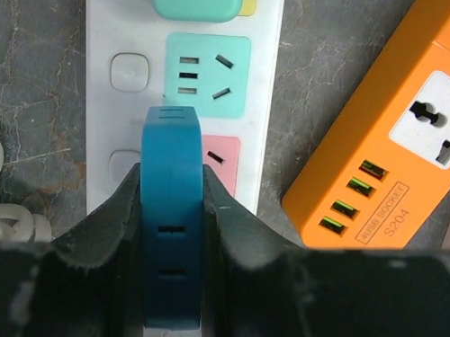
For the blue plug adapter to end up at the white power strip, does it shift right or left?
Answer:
Left
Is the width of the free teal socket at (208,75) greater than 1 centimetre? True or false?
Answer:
True
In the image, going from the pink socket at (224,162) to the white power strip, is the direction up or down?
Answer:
Up
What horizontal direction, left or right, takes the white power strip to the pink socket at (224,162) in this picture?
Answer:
Right
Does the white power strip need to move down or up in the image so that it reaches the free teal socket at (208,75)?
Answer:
Down
